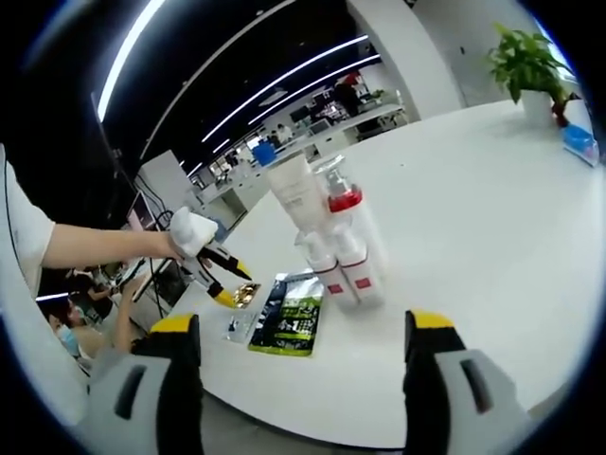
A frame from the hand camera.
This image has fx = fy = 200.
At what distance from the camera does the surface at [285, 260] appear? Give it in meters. about 0.418 m
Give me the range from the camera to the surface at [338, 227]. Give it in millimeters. about 180 mm
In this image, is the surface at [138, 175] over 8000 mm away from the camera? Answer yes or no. no
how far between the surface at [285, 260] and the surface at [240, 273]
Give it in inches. about 4.0 in
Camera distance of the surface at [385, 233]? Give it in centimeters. about 31.6 cm
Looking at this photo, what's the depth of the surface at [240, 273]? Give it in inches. about 15.6 in
